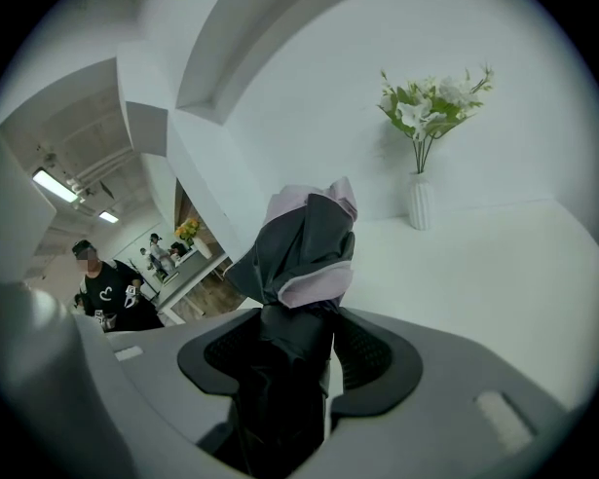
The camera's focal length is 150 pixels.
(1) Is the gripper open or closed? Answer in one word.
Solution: Closed
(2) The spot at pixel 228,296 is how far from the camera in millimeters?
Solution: About 1920 millimetres from the camera.
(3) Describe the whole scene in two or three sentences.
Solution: A gripper holds a bundle of black and pale pink fabric that looks like a folded umbrella, in front of a white surface with a vase of white flowers. On the left, a person in a dark cap and black top stands in a room with ceiling lights. More people and another flower arrangement are visible further back.
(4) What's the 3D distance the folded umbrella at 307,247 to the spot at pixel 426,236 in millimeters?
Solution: I get 306 millimetres.
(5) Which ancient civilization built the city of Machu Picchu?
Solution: The Inca
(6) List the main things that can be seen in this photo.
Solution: Gripper, folded dark fabric item, vase of flowers, white surface, people, ceiling lights
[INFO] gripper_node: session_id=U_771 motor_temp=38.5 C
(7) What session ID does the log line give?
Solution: The session ID in the log line is U_771.
